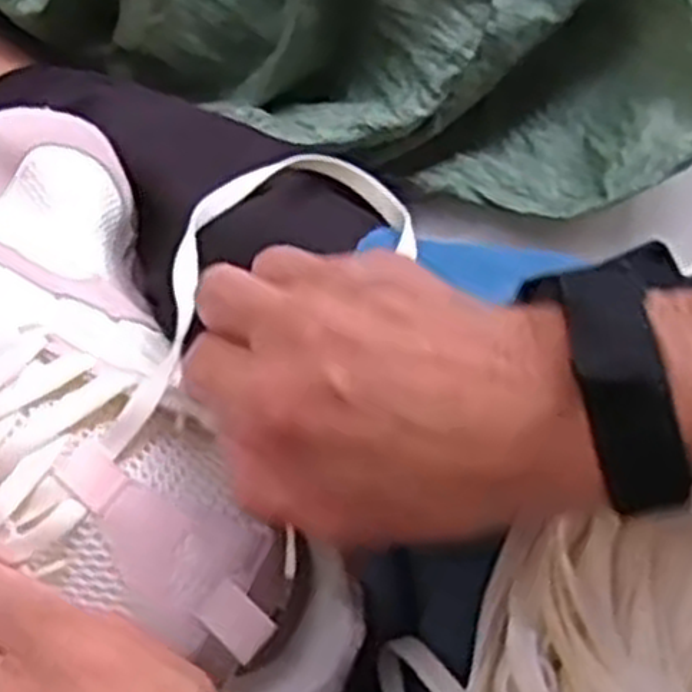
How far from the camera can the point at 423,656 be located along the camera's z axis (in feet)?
1.225

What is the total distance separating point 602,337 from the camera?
0.931ft

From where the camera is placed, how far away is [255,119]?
2.284 ft

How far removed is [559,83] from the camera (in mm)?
878

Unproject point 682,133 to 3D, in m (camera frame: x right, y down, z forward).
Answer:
(0.238, -0.154, 0.780)

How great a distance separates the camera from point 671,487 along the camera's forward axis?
0.297 m

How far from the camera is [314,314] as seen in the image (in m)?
0.302

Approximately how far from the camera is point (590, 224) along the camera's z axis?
834 mm

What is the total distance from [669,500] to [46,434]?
7.16 inches

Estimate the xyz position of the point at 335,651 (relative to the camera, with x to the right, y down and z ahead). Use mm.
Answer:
(-5, 99, 372)

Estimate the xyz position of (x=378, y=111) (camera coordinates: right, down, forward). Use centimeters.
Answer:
(2.2, -16.1, 71.9)

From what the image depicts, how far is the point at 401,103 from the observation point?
71.5 cm

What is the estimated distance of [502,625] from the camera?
0.350 metres
